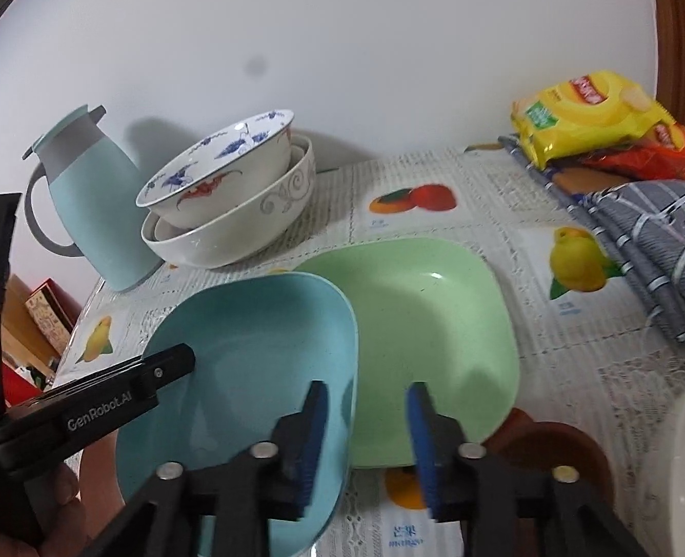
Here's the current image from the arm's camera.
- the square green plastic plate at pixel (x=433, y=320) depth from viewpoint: 193 mm.
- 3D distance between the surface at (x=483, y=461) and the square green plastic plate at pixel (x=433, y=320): 133 mm.
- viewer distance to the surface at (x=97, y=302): 355 mm.
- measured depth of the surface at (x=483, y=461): 64 mm.
